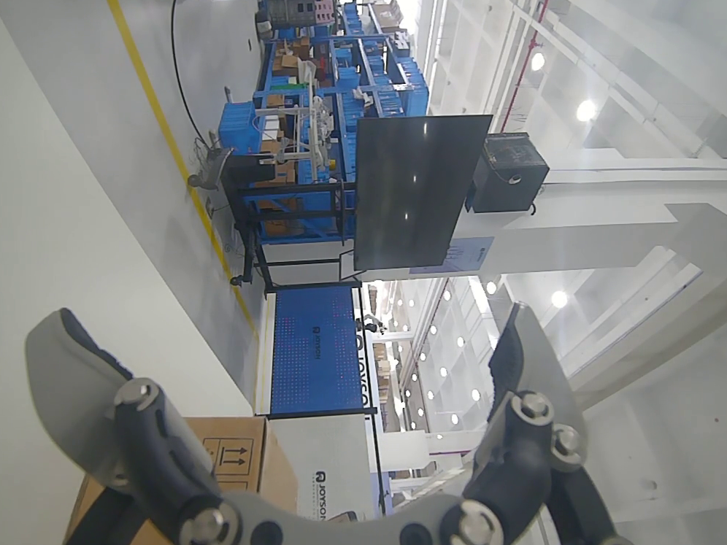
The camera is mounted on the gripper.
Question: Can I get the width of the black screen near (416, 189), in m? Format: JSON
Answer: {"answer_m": 0.78}

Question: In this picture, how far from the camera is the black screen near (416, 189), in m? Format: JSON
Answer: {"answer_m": 2.41}

